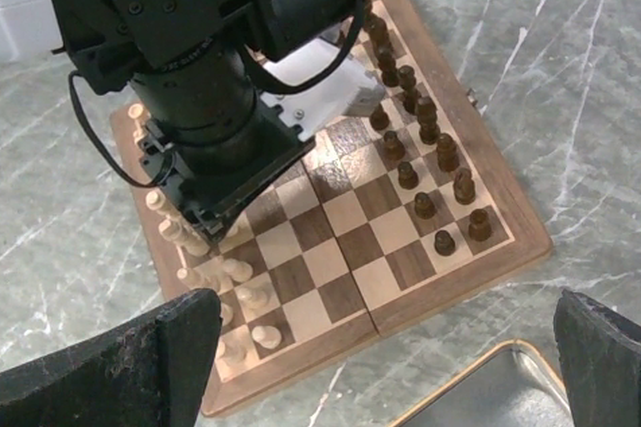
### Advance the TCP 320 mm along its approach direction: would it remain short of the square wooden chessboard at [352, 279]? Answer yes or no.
No

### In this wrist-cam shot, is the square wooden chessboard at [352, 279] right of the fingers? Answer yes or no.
No

